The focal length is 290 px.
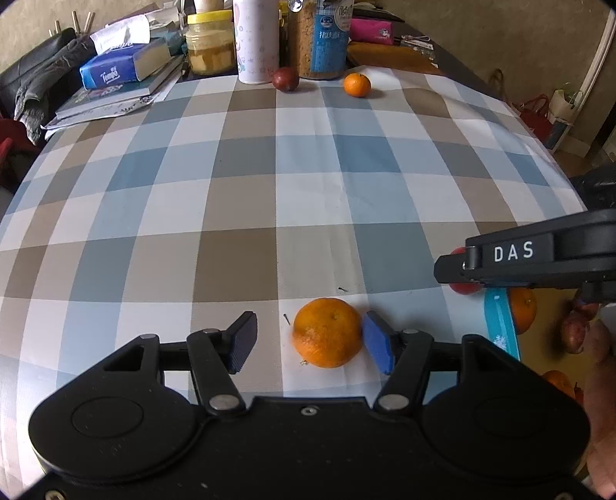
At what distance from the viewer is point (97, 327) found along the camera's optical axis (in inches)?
7.03

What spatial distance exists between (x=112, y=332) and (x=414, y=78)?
528mm

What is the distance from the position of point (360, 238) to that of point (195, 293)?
0.139 metres

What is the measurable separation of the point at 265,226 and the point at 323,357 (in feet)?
0.402

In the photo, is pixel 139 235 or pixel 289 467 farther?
pixel 139 235

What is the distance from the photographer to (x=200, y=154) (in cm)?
28.5

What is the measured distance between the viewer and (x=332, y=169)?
0.914 ft

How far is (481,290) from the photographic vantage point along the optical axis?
0.213m

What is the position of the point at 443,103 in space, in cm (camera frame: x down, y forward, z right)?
(-22.9, 37.0, 20.6)

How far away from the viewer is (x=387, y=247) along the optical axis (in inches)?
9.13

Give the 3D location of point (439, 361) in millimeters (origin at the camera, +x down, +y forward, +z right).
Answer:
(39, 90, 46)

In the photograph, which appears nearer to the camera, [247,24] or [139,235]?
[139,235]

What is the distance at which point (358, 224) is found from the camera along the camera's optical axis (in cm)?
24.3

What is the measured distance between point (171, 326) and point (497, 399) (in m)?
0.200

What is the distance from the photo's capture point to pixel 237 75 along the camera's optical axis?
1.316ft

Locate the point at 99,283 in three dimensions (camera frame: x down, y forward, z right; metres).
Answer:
(0.028, 0.198, -0.183)

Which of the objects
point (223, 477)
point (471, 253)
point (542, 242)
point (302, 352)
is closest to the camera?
point (223, 477)

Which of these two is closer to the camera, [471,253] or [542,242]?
[542,242]

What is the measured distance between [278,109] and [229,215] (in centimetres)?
18.2

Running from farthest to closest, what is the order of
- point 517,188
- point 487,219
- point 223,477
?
point 517,188, point 487,219, point 223,477

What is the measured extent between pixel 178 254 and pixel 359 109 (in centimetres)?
29.0

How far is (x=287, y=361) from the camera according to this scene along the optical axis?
7.08 inches

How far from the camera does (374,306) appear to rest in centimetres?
20.4
